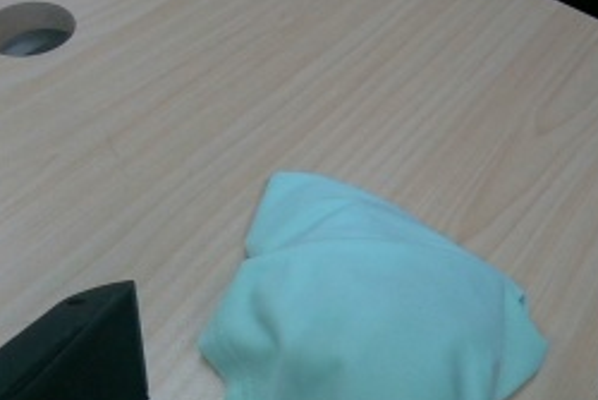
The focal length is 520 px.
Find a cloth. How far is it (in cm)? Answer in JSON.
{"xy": [364, 360], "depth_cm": 14.0}
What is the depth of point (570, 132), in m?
0.28
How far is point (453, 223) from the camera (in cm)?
24.5
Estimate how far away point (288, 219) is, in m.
0.22
